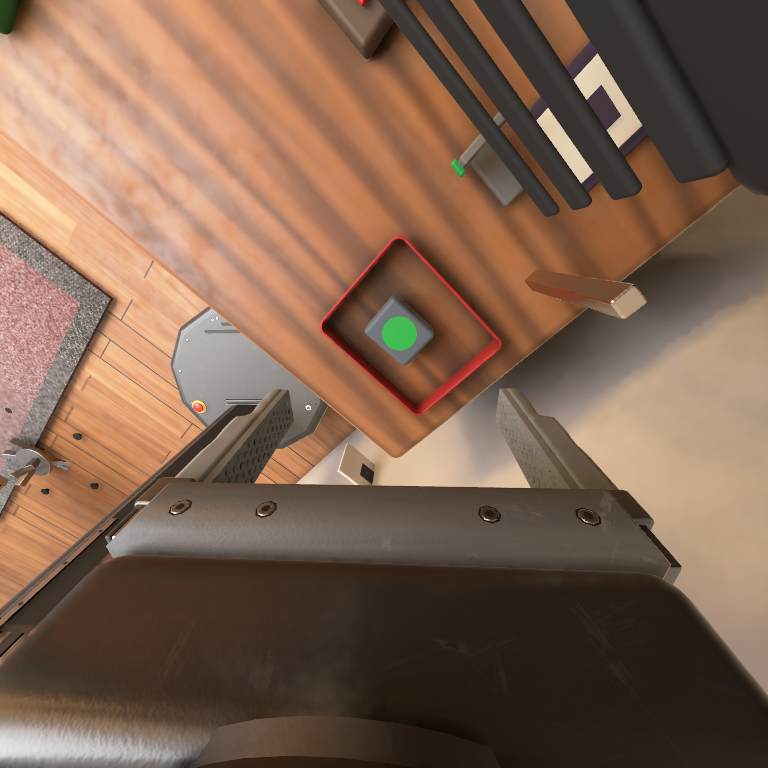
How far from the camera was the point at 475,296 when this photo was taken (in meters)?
0.328

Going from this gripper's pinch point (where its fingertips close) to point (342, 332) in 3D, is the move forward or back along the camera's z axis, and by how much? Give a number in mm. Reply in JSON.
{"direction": "forward", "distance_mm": 191}

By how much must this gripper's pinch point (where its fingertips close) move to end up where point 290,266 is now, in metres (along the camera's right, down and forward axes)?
(-0.106, -0.140, 0.166)

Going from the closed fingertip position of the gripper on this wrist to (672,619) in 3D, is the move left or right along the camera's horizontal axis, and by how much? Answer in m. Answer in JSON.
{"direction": "right", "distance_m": 0.040}

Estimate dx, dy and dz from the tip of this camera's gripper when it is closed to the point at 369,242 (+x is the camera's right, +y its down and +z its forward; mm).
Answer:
(-19, -159, 151)

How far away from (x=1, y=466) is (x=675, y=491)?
2.564m

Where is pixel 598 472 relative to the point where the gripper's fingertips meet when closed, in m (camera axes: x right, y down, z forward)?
(0.063, 0.016, -0.068)

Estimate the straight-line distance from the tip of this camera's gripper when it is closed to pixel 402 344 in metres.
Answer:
0.164

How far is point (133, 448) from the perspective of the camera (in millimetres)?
1444

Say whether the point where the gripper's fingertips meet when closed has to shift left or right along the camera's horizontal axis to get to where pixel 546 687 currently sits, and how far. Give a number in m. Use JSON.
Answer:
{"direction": "right", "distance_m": 0.017}

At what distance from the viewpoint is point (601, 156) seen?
0.382ft

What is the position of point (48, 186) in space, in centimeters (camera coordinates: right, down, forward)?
(-112.4, -66.2, 101.1)

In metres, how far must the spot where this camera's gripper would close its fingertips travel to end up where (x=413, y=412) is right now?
0.203

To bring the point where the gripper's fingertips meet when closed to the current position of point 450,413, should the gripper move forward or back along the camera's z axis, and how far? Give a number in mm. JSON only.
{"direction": "forward", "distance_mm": 226}

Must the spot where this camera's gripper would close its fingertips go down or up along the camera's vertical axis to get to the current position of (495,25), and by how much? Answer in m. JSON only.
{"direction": "up", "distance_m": 0.142}

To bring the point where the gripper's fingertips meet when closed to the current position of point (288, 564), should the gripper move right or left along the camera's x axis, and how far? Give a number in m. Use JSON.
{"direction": "left", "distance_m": 0.022}

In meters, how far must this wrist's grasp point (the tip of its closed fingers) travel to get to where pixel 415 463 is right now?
0.584

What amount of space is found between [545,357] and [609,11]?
23.51 inches

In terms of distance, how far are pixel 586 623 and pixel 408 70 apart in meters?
0.371

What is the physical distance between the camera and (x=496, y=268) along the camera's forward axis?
0.315m
